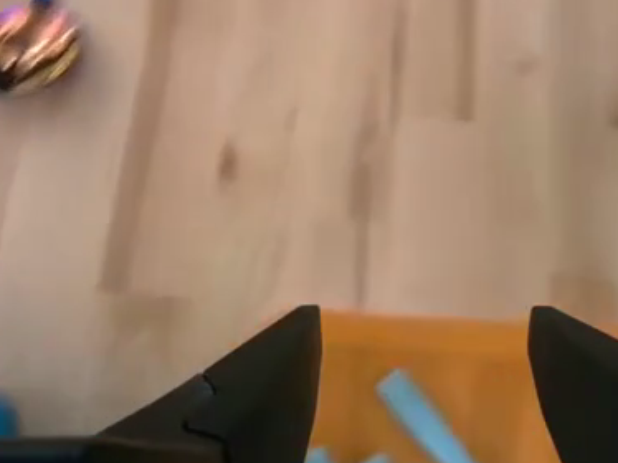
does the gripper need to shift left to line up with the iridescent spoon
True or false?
True.
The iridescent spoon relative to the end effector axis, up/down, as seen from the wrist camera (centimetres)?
5.3 up
